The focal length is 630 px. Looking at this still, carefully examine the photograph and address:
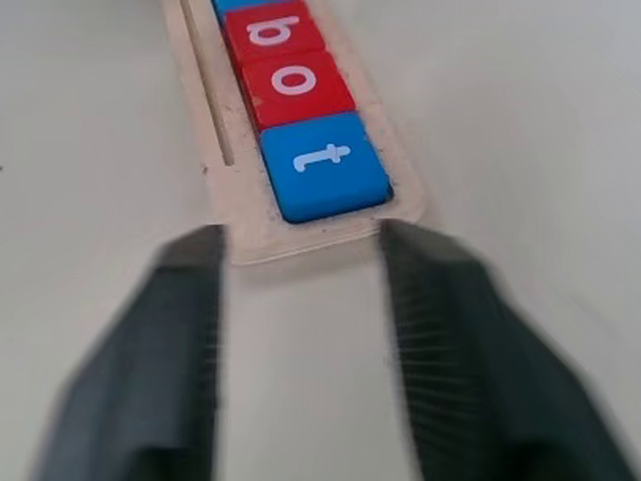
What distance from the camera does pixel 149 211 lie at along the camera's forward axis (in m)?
0.177

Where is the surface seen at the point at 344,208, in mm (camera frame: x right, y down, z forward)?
(6, -9, 164)

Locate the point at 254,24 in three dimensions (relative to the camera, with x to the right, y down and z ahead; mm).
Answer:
(-22, -72, 203)

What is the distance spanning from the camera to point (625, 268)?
165 millimetres

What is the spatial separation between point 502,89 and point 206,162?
9.7cm

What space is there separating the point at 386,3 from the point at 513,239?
106 mm

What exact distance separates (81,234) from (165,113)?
1.98 inches

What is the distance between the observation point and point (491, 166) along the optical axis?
0.183 m

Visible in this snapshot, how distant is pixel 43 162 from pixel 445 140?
0.124 m

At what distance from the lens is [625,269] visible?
0.542 feet

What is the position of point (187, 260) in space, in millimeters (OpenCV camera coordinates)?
(-17, 2, 80)

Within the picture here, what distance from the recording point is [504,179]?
180 millimetres

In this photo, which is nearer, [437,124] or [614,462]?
[614,462]

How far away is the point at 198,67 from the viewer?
8.07 inches

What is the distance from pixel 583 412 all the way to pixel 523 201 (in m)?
0.116

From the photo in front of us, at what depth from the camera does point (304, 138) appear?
174mm

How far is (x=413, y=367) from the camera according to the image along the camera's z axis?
84mm

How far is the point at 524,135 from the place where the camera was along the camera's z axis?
189mm

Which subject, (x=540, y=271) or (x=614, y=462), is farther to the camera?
(x=540, y=271)
